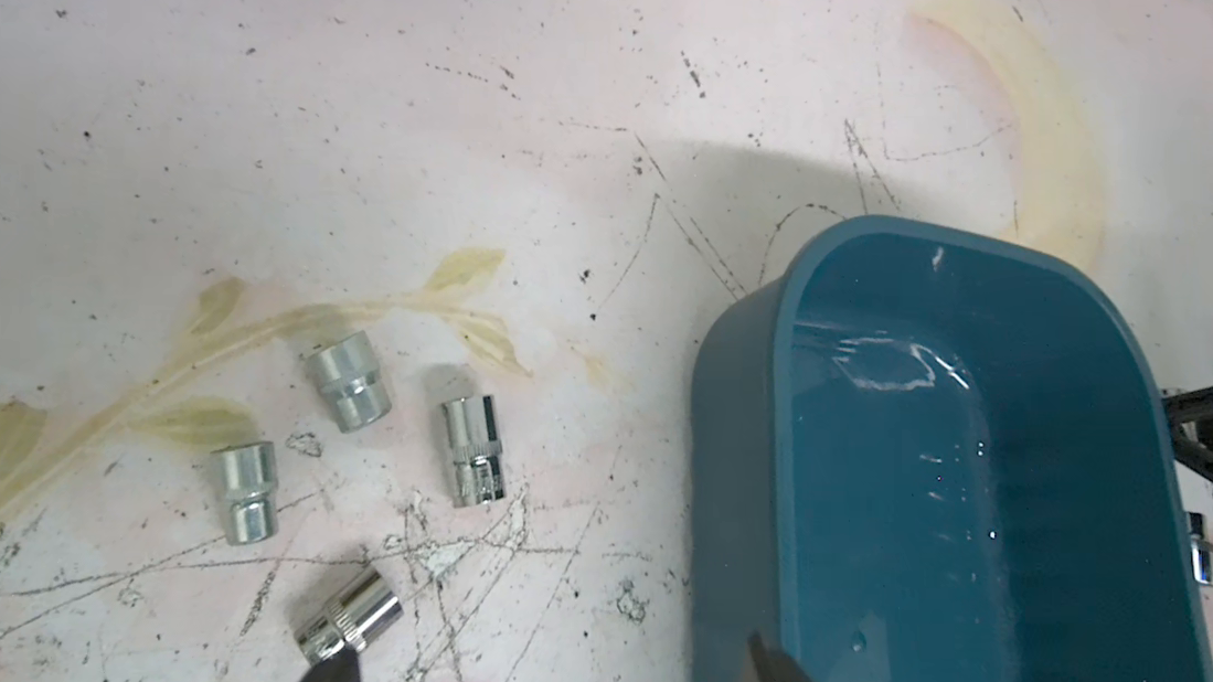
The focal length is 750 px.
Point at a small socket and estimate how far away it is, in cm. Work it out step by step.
Position in the image: (341, 368)
Opposite edges: (332, 344), (368, 424)
Apparent size = √((368 − 332)² + (424 − 344)²) = 88 px
True size ≈ 2.3 cm
Depth = focal length × true size ÷ apparent size = 750 × 2.3 ÷ 88 = 19.6 cm
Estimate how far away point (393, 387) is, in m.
0.23
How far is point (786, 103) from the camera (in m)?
0.32
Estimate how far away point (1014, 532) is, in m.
0.28
